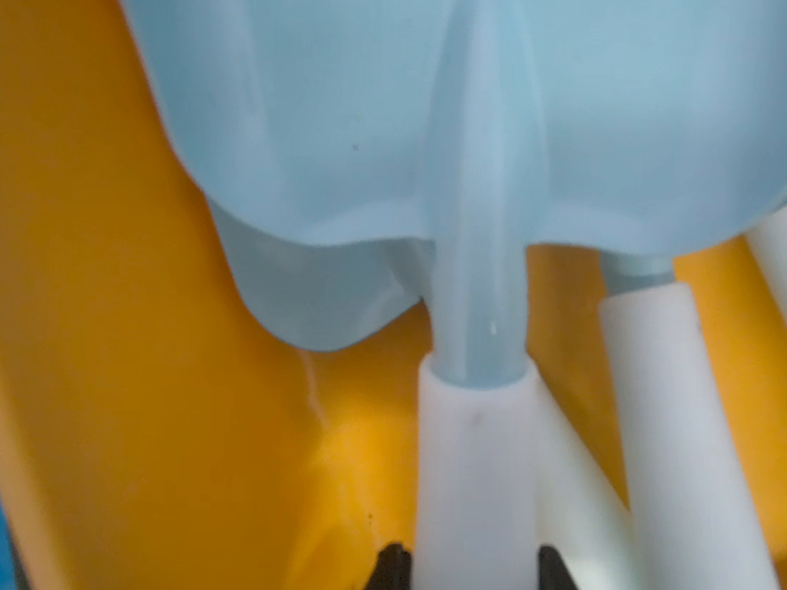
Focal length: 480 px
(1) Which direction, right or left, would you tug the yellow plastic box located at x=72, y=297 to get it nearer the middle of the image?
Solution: right
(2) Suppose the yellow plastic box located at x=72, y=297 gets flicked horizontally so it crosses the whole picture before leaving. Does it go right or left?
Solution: right
